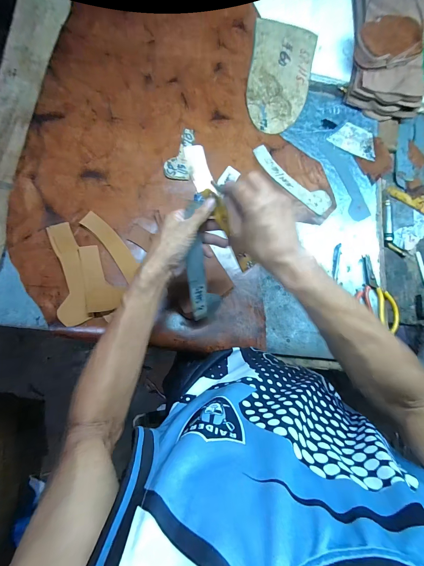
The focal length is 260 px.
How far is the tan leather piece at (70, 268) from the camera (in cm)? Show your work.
Edge pixels: (59, 224), (74, 326)
True size parallel to the image plane: about 19.1 cm
Apparent size = sqrt((74 - 59)^2 + (326 - 224)^2) = 103 px
Depth = focal length * true size / apparent size = 260 * 19.1 / 103 = 48.2 cm
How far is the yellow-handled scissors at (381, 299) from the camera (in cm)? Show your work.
Edge pixels: (365, 255), (396, 333)
True size parallel to the image plane: about 18.2 cm
Apparent size = sqrt((396 - 365)^2 + (333 - 255)^2) = 84 px
Depth = focal length * true size / apparent size = 260 * 18.2 / 84 = 56.3 cm
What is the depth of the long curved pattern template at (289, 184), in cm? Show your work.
Edge pixels: (252, 151), (329, 208)
True size parallel to the image plane: about 21.6 cm
Apparent size = sqrt((329 - 252)^2 + (208 - 151)^2) = 96 px
Depth = focal length * true size / apparent size = 260 * 21.6 / 96 = 58.5 cm
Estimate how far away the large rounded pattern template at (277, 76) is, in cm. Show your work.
Edge pixels: (287, 24), (267, 133)
True size parallel to the image plane: about 26.2 cm
Apparent size = sqrt((287 - 267)^2 + (133 - 24)^2) = 111 px
Depth = focal length * true size / apparent size = 260 * 26.2 / 111 = 61.4 cm
